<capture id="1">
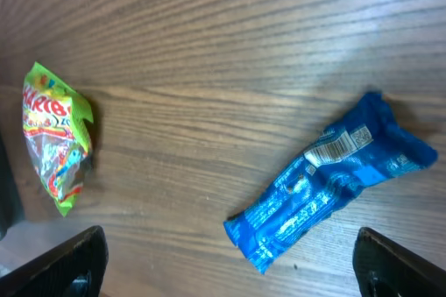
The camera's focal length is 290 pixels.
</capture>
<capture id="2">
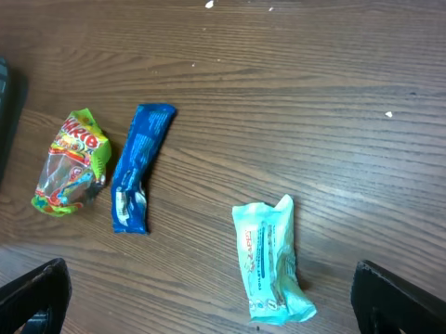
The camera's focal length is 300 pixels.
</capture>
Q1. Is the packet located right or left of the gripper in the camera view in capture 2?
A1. left

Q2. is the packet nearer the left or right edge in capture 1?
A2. left

